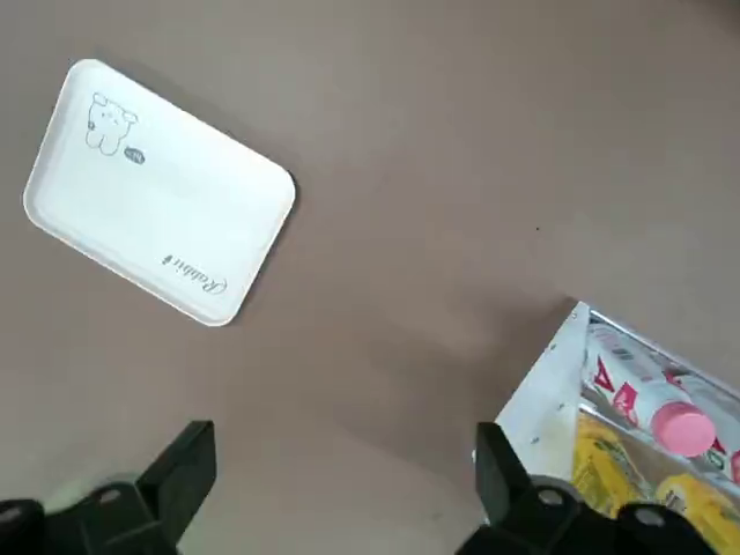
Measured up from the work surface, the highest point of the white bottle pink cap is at 200 mm.
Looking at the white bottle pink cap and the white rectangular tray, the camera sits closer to the white bottle pink cap.
